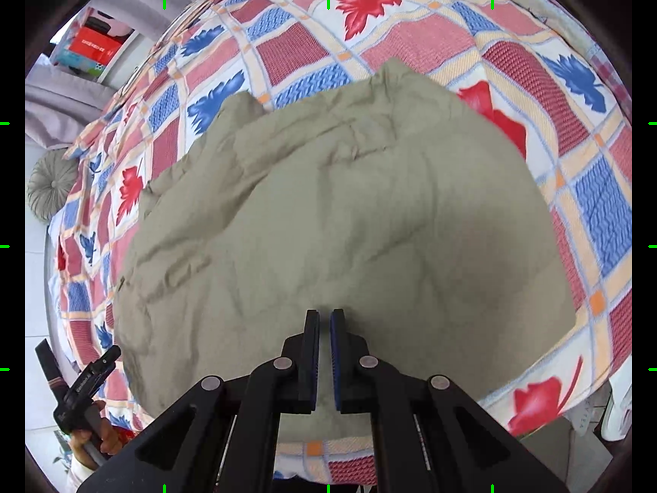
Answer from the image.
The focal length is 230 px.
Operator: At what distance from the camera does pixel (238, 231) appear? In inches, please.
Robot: 6.9 inches or so.
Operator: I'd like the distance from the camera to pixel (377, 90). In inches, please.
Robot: 6.4 inches from the camera.
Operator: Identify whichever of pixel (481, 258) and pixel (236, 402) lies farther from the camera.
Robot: Pixel (481, 258) is further away.
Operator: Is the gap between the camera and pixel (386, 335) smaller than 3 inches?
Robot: Nope
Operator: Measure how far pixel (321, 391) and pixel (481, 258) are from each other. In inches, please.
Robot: approx 4.7 inches
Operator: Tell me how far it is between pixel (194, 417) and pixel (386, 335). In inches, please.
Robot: It comes to 3.9 inches.
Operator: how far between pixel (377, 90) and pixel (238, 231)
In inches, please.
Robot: About 6.7 inches apart.
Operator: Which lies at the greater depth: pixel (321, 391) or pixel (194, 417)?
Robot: Pixel (321, 391) is further.
